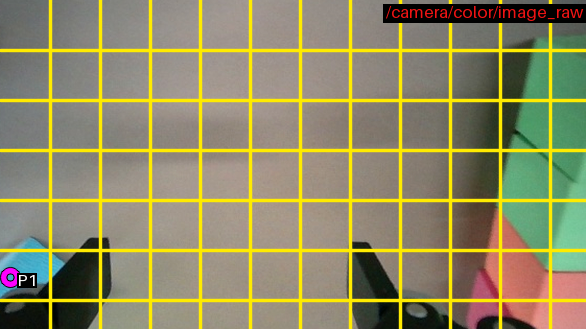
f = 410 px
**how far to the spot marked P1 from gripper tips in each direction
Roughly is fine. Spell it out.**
left by seven inches; down by three inches; forward by five inches

